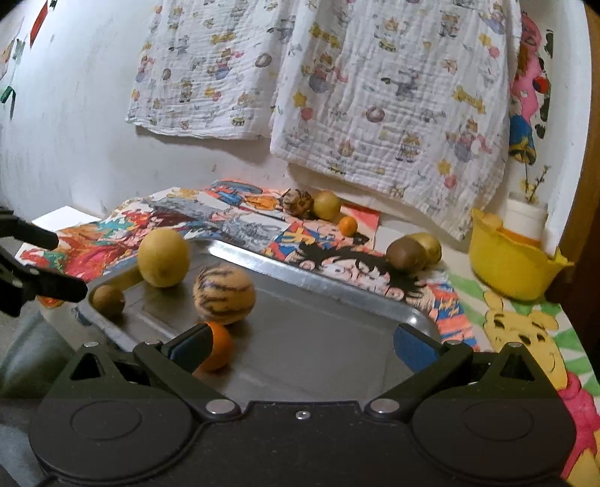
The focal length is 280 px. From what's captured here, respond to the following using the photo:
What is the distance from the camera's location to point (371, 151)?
0.50 metres

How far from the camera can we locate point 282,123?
49.0 centimetres

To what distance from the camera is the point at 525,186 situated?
15.77 inches

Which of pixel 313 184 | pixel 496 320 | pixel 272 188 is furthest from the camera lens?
pixel 272 188

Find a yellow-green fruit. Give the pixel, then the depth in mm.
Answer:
(327,204), 513 mm

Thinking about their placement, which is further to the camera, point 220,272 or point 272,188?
point 272,188

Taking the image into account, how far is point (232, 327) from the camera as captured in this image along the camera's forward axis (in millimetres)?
229

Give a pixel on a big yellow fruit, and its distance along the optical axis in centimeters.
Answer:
(163,257), 22.7 centimeters

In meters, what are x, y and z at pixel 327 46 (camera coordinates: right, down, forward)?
(0.047, -0.412, 0.430)

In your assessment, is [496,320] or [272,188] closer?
[496,320]

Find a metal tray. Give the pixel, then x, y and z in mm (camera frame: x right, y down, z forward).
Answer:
[337, 287], at (36, 31, 301)

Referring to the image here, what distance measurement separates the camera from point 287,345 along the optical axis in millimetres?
223

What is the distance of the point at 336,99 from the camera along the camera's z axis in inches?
18.82

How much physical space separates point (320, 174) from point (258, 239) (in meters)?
0.23

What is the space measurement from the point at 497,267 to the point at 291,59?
1.713 feet

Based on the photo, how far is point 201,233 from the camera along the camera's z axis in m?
0.36

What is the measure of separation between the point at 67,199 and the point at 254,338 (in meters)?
1.35

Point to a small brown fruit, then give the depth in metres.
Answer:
[108, 298], 0.189 metres

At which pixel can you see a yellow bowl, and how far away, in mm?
(513, 262), 335 mm

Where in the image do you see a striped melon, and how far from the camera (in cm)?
[224,294], 19.5 cm

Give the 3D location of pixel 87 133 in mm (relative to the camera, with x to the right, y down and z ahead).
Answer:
(-842, -487, 765)

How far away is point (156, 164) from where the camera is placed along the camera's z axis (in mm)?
707

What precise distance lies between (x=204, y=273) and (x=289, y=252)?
0.18 m
